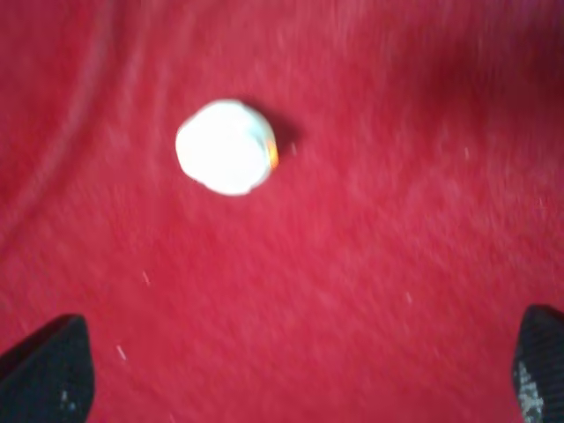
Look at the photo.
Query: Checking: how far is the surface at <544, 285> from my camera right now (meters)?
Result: Looks like 0.312 m.
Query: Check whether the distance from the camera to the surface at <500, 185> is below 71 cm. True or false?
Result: True.
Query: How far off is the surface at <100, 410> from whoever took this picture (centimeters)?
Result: It's about 36.6 cm away.
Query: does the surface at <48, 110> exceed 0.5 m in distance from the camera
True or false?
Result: False.
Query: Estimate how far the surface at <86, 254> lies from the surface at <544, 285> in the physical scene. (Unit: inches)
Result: Best guess: 10.7 in.
